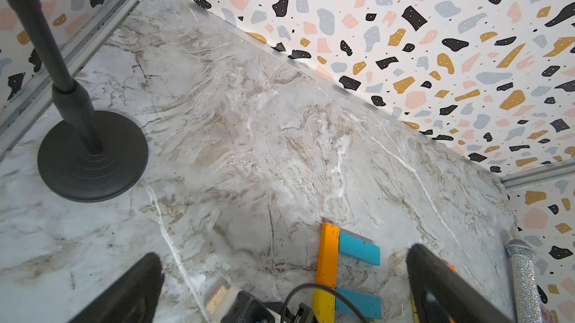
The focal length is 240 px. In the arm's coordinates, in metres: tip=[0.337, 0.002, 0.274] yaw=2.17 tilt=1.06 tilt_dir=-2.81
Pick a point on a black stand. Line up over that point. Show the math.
Black stand: at (94, 151)
Going straight down, the gripper lands at: (185, 273)
Gap right in the image ≈ -0.132 m
Gap up in the image ≈ 0.119 m
Image right, in the arm's axes = (cos(yaw), sin(yaw)) = (cos(2.17), sin(2.17)) = (-0.564, 0.826)
Image up, in the arm's axes = (-sin(yaw), cos(yaw)) = (-0.826, -0.564)
Move = gap right × image right + gap up × image up = -0.132 × (-0.564, 0.826) + 0.119 × (-0.826, -0.564) = (-0.024, -0.176) m
New position = tip + move = (0.337, 0.002) + (-0.024, -0.176) = (0.313, -0.174) m
Distance to move = √((-0.024)² + (-0.176)²) = 0.178 m
Lined up already (within 0.02 m)? 0.178 ≥ 0.02, so no
